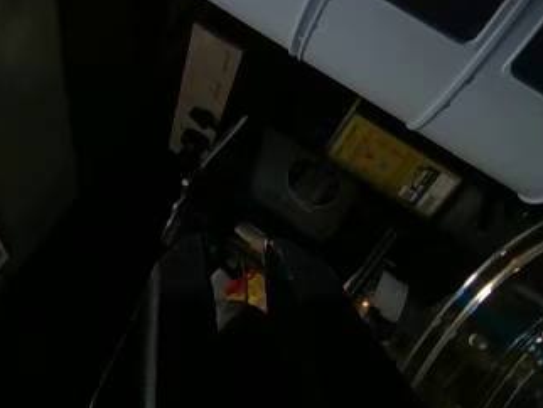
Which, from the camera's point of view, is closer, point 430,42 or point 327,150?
point 430,42

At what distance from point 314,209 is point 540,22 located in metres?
0.414

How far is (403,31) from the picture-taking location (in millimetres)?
426

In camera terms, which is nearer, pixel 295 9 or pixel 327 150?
pixel 295 9

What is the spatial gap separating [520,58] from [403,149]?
374 millimetres

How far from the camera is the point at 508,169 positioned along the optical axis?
0.481 meters

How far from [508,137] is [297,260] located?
386mm

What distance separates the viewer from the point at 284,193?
785 millimetres

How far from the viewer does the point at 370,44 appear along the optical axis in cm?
44.6

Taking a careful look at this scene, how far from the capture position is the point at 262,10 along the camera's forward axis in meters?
0.473

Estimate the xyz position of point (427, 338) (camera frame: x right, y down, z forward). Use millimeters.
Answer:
(80, 69, 373)

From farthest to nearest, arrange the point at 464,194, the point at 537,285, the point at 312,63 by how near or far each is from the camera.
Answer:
1. the point at 464,194
2. the point at 312,63
3. the point at 537,285

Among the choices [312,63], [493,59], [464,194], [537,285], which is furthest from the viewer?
[464,194]

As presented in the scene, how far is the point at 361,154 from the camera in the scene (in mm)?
804

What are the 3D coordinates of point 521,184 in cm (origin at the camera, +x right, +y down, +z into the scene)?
(16.9, -1.4, 48.9)

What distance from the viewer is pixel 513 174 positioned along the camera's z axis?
48.3 centimetres

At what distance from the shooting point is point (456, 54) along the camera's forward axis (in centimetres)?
42.1

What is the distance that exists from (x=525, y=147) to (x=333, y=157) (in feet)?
1.247

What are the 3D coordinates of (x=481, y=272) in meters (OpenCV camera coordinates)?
(0.101, 0.032, 0.350)

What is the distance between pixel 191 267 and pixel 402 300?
406 mm

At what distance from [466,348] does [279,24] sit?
0.248 metres

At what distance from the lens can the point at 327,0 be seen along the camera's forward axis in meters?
0.437
